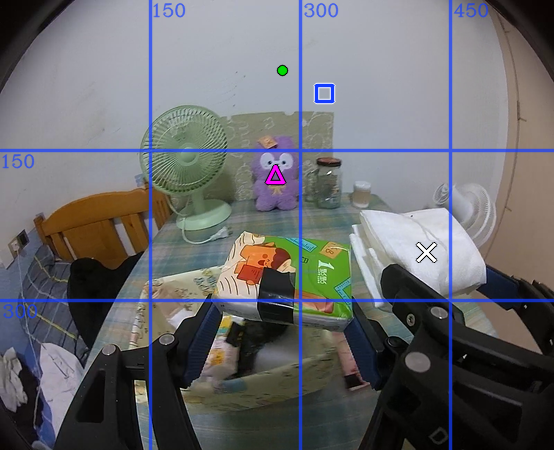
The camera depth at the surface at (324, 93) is 52.5 centimetres.
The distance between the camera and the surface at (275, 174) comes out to 56.6 centimetres.
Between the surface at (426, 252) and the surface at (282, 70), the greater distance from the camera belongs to the surface at (282, 70).
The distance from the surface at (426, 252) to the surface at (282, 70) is 64.4 centimetres.
